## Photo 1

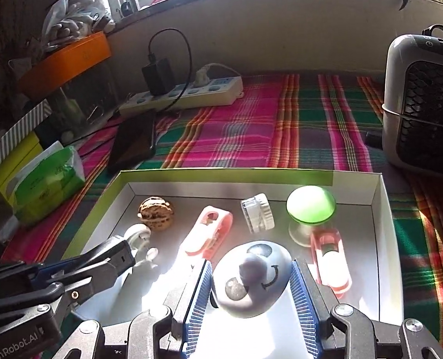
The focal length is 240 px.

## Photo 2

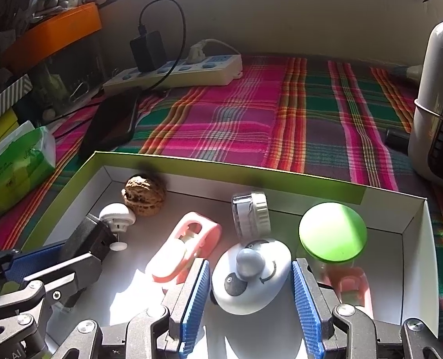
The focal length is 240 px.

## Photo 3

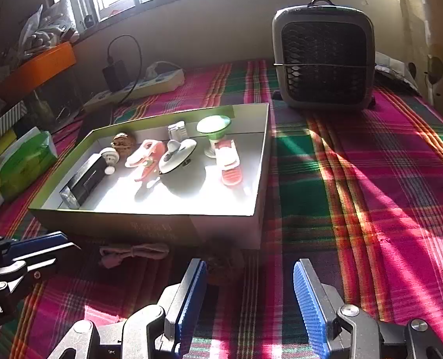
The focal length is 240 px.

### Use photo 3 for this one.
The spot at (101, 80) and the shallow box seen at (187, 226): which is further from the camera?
The more distant is the spot at (101, 80).

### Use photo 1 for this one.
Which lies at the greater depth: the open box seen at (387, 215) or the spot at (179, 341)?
The open box seen at (387, 215).

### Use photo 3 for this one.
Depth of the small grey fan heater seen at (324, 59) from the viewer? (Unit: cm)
Approximately 22.6cm.

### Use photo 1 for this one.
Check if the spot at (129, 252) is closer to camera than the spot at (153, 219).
yes

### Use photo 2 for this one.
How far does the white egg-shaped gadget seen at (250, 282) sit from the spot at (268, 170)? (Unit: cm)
roughly 6.1cm

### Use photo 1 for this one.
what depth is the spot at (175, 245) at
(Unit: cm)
Somewhere near 19.2cm.

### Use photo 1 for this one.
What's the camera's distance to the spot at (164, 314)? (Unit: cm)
That's 7.4cm.

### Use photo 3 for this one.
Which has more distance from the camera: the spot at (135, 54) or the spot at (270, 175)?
The spot at (135, 54) is deeper.

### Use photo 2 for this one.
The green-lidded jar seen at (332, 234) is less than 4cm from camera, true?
no

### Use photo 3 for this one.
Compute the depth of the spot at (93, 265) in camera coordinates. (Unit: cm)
Looks like 17.1cm.

